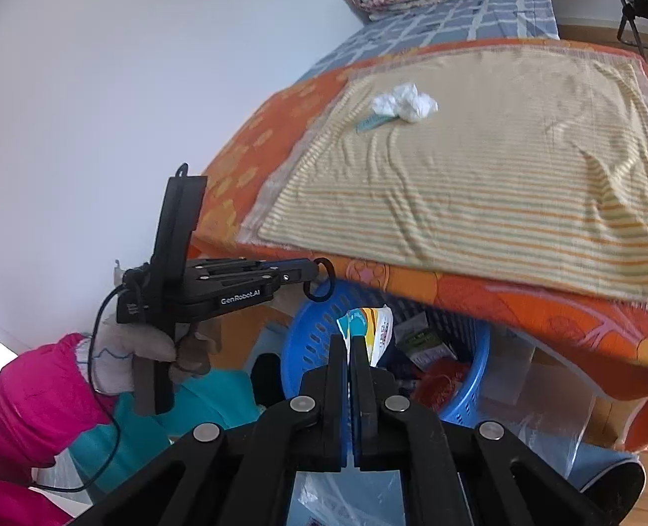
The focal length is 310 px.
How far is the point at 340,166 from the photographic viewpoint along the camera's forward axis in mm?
443

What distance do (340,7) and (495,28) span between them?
38.46 inches

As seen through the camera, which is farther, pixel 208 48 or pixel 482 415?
pixel 208 48

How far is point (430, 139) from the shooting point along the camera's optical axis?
1.206 feet

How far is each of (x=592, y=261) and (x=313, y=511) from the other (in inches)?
23.82

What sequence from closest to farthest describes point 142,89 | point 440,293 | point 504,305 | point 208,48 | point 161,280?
point 161,280
point 504,305
point 440,293
point 142,89
point 208,48

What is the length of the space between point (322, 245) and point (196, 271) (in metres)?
0.169

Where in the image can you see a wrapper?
(372, 327)

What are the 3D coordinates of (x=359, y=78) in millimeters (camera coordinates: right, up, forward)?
(77, 432, 619)

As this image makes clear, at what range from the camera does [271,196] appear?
513 millimetres

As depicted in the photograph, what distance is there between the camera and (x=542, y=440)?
32.4 centimetres

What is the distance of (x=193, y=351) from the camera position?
233mm

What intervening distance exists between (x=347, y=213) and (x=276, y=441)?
1.100ft

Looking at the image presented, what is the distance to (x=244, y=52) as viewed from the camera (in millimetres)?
932

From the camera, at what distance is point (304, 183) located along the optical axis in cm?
46.6

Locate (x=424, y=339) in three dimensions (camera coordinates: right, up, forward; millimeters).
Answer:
(151, -116, 434)

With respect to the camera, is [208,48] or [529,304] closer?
[529,304]

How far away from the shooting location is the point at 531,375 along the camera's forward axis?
15.62 inches
